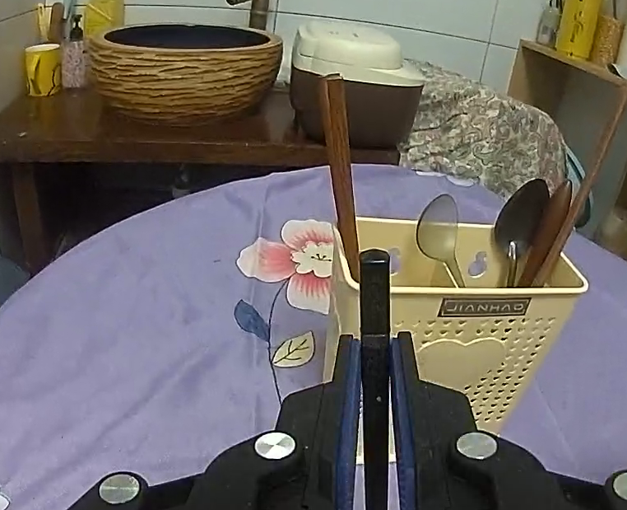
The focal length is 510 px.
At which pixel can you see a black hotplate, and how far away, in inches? Black hotplate not found
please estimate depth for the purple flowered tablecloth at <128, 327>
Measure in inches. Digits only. 16.1
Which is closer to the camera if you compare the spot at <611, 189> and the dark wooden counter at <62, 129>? dark wooden counter at <62, 129>
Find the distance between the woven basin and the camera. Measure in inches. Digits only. 30.4
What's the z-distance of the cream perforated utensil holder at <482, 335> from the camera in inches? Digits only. 10.5
